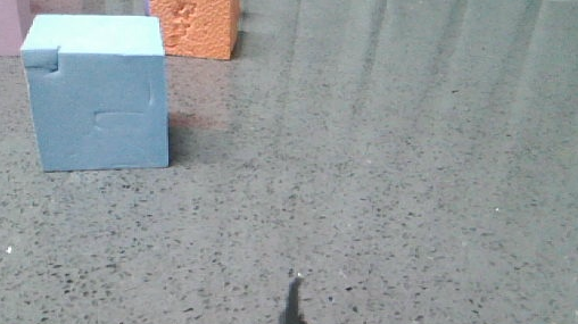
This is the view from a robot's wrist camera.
Q1. How wide must the gripper open to fit around the paler block seen at (95,67)?
A1. 2.4 inches

